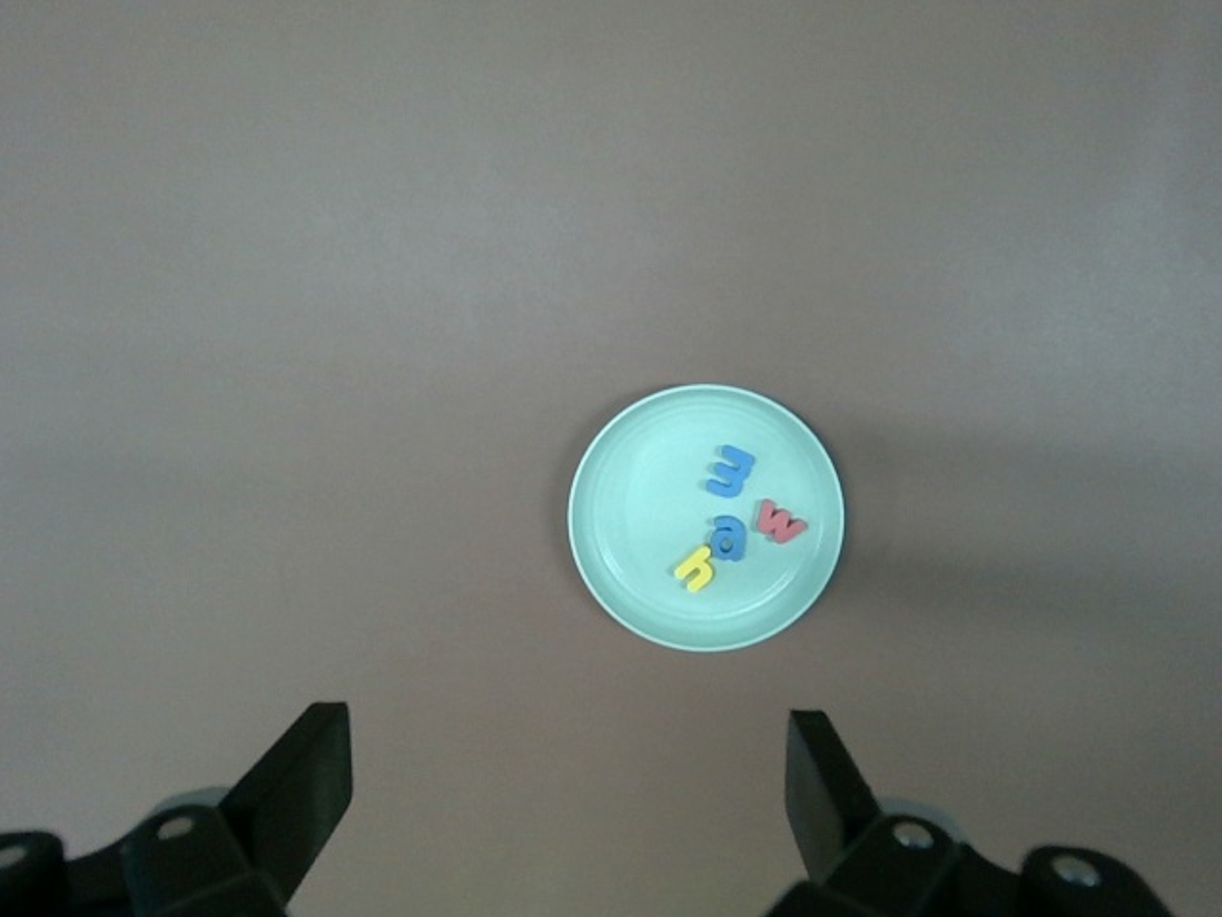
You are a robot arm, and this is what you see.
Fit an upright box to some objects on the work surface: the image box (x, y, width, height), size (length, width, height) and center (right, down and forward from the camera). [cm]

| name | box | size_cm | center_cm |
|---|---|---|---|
| turquoise plate | [569, 384, 275, 267] | [19.5, 19.4, 2.1] | [6.8, 4.5, 55.2] |

